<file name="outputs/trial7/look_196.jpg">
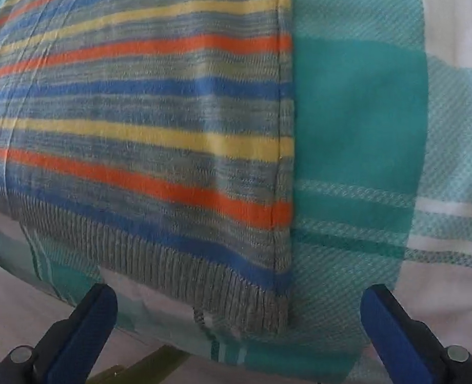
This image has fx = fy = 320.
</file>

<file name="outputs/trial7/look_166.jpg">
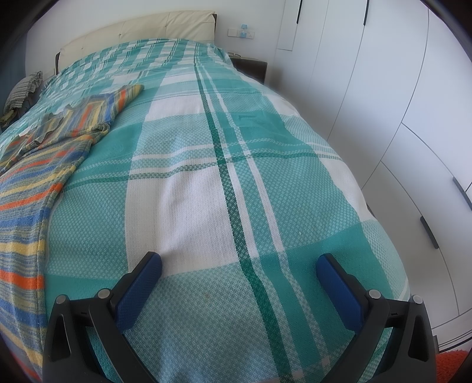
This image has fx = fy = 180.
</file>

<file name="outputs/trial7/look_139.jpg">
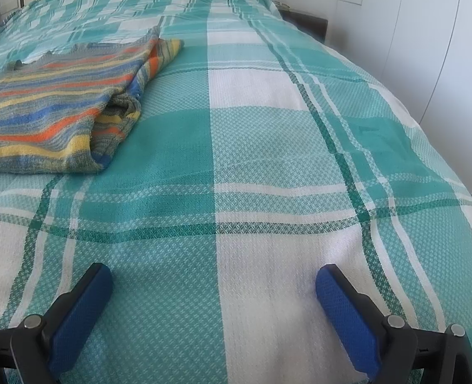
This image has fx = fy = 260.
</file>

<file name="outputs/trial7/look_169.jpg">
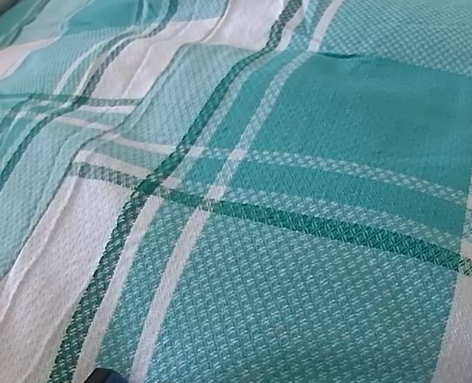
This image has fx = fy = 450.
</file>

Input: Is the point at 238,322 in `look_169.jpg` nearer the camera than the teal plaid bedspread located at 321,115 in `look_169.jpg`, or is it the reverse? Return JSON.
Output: {"answer": "point at 238,322 in `look_169.jpg`"}
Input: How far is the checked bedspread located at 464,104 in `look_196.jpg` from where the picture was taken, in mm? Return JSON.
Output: {"answer_mm": 110}
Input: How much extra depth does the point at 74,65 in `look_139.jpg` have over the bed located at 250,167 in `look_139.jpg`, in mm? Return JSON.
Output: {"answer_mm": 103}
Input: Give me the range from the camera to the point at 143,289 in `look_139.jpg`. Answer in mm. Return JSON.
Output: {"answer_mm": 87}
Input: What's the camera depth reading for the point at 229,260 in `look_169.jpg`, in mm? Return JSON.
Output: {"answer_mm": 113}
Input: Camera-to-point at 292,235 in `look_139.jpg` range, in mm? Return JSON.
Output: {"answer_mm": 104}
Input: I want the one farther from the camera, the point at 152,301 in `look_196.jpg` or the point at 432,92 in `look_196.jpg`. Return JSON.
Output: {"answer": "point at 152,301 in `look_196.jpg`"}
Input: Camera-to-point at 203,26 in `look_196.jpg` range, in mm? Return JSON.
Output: {"answer_mm": 152}
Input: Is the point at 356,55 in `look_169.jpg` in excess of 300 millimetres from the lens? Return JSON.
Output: {"answer": false}
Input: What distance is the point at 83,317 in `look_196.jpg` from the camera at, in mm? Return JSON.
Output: {"answer_mm": 81}
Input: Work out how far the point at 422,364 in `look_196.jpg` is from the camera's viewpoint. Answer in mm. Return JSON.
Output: {"answer_mm": 62}
